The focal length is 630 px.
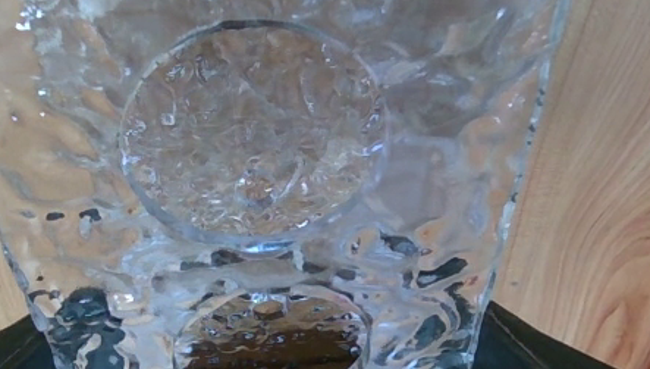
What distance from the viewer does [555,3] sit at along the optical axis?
0.238ft

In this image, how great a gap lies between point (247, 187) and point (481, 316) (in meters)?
0.05

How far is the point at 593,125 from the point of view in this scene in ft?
0.61

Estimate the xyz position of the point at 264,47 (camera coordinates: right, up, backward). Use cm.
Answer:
(-0.7, 1.4, -6.7)

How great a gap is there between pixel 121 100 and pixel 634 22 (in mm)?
144

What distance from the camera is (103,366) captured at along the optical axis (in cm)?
10.0

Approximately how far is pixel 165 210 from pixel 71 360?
37mm

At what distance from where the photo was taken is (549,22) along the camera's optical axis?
0.07m

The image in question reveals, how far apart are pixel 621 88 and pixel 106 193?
0.496 feet

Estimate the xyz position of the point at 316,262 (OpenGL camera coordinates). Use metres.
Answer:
(-0.001, -0.011, -0.090)

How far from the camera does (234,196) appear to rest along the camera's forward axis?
80mm

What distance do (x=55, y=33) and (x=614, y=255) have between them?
20.9cm

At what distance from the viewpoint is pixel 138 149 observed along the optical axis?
7.4 centimetres

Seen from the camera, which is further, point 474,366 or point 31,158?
point 474,366

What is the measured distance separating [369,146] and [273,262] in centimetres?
2.2

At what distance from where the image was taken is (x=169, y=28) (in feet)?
0.21

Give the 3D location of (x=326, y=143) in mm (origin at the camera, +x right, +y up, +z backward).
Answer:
(0, 5, -77)

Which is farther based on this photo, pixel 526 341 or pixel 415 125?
pixel 526 341

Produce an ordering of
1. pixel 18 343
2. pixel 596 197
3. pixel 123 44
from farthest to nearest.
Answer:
pixel 596 197, pixel 18 343, pixel 123 44

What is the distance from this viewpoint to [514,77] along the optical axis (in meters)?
0.08

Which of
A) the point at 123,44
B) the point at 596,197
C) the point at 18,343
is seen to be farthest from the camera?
the point at 596,197

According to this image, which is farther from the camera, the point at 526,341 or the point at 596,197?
the point at 596,197

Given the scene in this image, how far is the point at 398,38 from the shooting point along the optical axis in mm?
70
